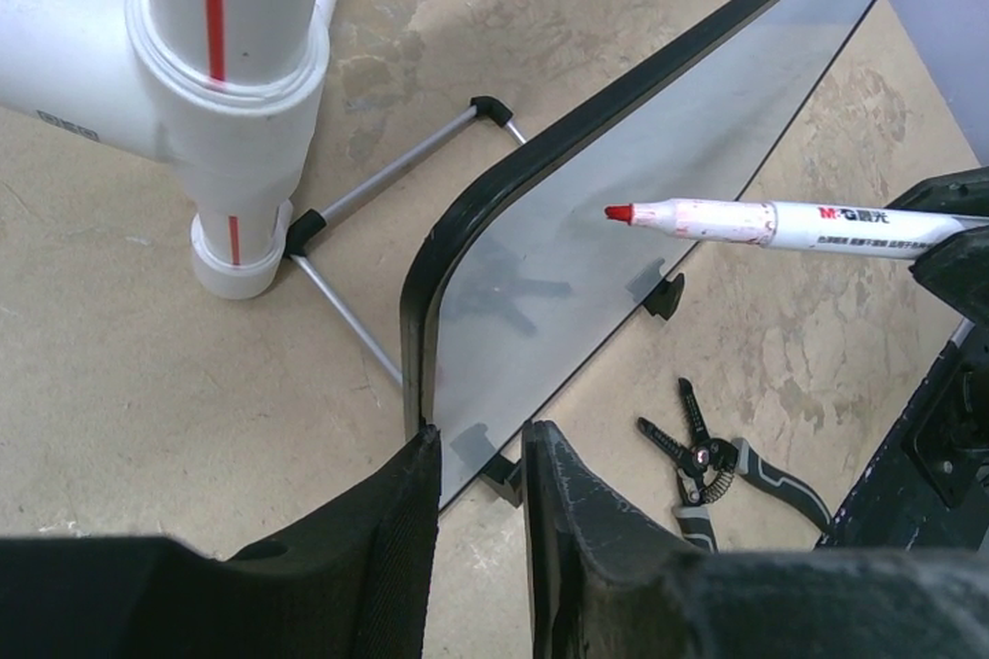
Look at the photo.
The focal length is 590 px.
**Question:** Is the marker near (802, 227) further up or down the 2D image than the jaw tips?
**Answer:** Up.

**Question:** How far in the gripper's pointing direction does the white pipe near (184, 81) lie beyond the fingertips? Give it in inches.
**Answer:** 0.7

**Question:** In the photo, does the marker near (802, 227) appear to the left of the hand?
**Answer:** No.

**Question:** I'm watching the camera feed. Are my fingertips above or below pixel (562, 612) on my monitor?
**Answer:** Above.

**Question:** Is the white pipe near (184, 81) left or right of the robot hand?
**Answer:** left

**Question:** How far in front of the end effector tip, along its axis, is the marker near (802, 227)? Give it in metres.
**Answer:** 0.015

